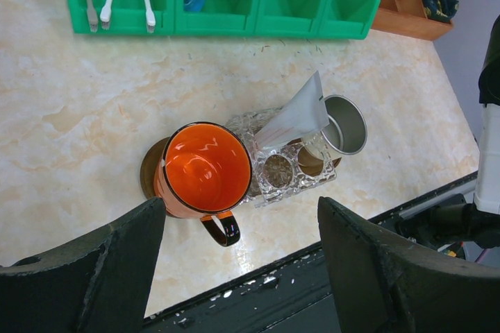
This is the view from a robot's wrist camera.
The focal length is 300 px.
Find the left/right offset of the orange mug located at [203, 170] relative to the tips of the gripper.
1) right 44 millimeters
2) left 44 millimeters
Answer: 2
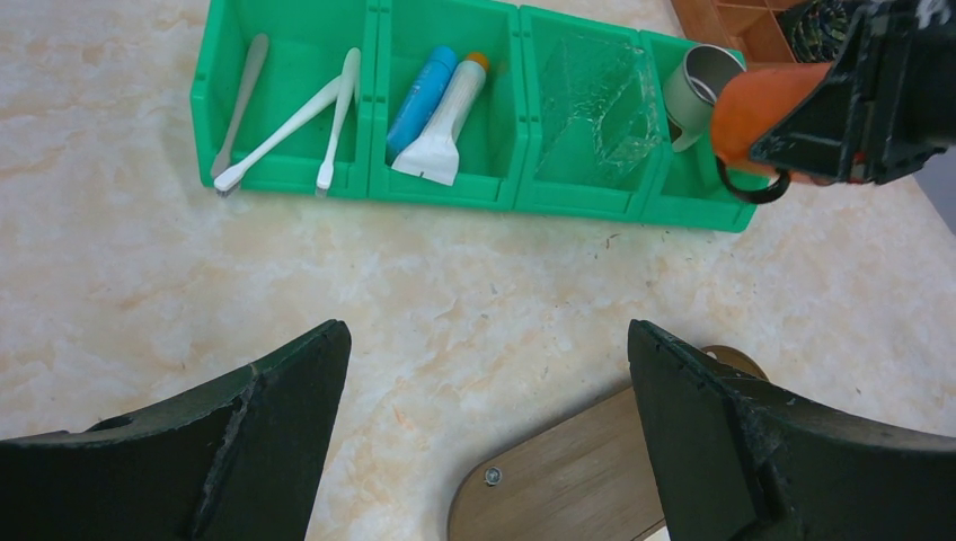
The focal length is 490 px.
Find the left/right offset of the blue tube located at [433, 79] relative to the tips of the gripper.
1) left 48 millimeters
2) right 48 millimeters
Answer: 1
